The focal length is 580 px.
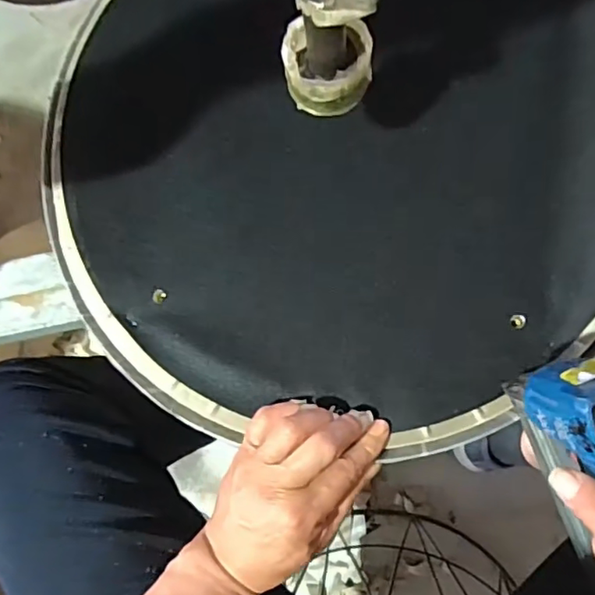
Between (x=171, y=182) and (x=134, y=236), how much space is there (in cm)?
5.2

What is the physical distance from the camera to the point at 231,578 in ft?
1.254

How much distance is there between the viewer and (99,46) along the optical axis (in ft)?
1.645

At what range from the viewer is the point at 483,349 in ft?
1.399

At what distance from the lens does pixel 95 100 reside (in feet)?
1.602

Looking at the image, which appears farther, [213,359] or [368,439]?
[213,359]

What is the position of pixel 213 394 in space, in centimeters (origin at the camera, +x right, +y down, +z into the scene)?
(-6.4, 7.5, 43.5)

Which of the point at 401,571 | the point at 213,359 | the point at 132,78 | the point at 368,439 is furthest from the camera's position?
the point at 401,571

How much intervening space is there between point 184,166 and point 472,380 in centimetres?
27.8

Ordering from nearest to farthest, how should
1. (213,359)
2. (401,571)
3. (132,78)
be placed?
(213,359), (132,78), (401,571)

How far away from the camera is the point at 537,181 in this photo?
1.471ft

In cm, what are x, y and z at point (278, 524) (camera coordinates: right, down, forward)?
(-1.2, 14.8, 36.3)

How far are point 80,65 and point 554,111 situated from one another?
1.210 ft

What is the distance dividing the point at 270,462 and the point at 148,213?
0.732 feet

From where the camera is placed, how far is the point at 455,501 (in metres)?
0.919

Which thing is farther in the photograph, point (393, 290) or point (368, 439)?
point (393, 290)

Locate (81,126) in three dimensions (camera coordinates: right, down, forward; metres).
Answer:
(-0.172, -0.132, 0.485)

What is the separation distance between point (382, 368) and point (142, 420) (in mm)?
230

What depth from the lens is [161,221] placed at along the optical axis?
0.473 m

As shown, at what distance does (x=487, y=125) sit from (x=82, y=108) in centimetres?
31.7

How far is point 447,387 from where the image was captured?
421mm

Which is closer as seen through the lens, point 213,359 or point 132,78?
point 213,359

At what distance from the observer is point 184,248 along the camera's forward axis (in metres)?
0.468
